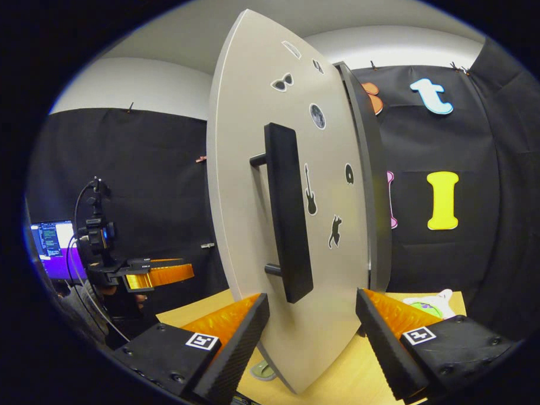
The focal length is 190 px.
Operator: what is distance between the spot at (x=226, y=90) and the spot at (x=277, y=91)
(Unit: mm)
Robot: Somewhere around 70 millimeters.
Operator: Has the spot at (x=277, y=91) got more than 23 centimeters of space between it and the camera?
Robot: no
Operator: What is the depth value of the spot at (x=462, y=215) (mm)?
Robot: The depth is 479 millimeters.
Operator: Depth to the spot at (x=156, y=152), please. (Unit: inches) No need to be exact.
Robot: I'd estimate 44 inches.
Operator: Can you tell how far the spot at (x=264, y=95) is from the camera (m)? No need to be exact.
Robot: I'd say 0.15 meters.
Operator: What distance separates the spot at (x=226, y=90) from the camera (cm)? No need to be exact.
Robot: Approximately 12 centimeters.
